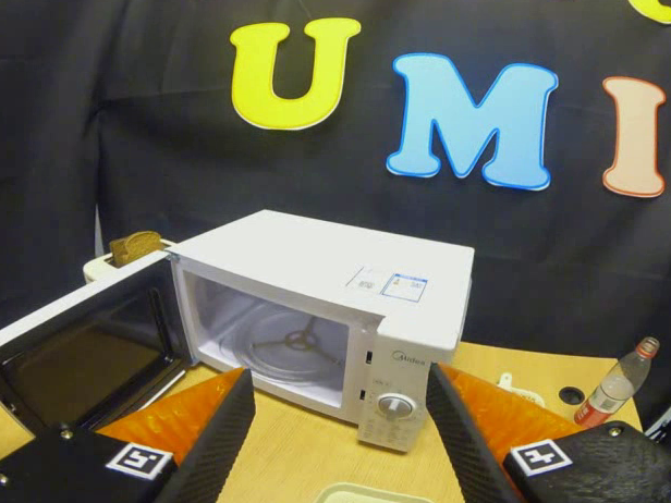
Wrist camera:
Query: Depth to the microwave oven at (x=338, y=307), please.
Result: It's 0.377m away.
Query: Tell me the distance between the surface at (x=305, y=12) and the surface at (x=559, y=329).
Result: The distance is about 1.046m.
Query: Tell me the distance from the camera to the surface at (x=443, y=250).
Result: Maybe 0.542m.
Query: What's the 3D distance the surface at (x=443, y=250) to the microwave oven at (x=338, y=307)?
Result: Estimated: 0.248m.
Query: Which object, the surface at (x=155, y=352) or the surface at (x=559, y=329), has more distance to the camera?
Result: Probably the surface at (x=559, y=329).
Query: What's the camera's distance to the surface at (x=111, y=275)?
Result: 0.379m or so.
